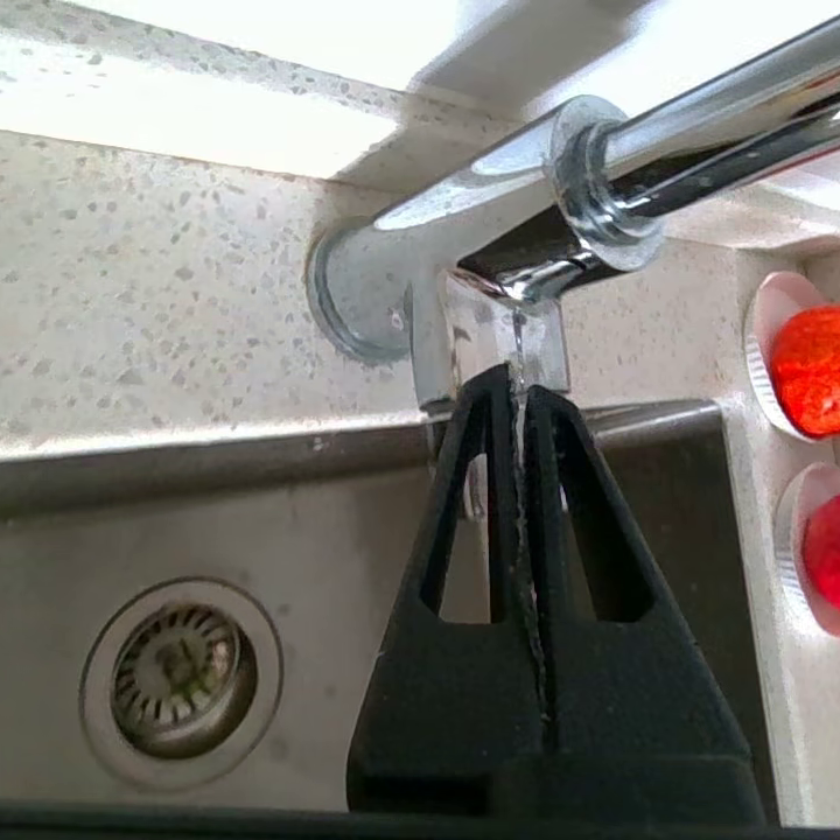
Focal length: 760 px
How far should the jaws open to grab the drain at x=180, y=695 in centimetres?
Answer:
~11.4 cm
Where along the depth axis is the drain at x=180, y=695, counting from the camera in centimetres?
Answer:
~43.5 cm
